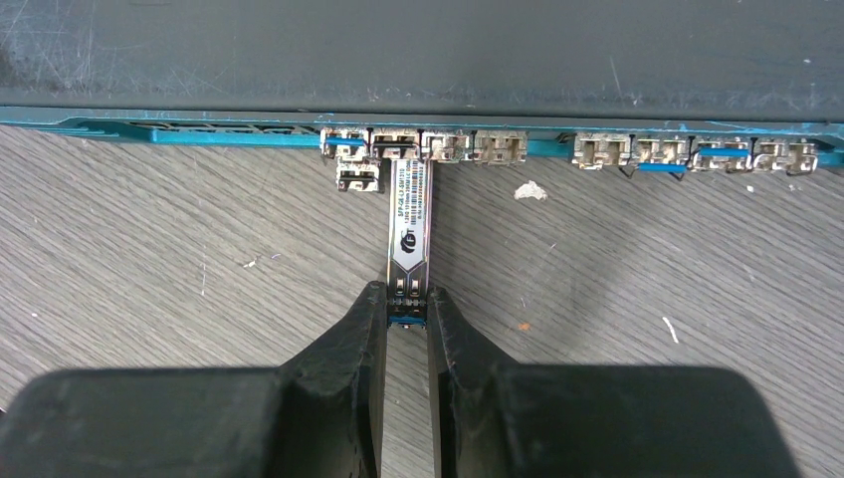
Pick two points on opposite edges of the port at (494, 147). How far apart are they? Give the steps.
True size: about 1.4 cm
Edge pixels: (474, 147), (527, 149)
Apparent size = sqrt((527 - 474)^2 + (149 - 147)^2) = 53 px
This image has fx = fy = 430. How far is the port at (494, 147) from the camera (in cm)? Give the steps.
Depth = focal length * true size / apparent size = 430 * 1.4 / 53 = 11.4 cm
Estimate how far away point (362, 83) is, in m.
0.107
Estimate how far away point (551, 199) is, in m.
0.144
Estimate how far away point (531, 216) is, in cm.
14.5
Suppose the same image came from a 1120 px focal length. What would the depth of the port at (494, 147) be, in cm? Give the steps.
Depth = focal length * true size / apparent size = 1120 * 1.4 / 53 = 29.6 cm
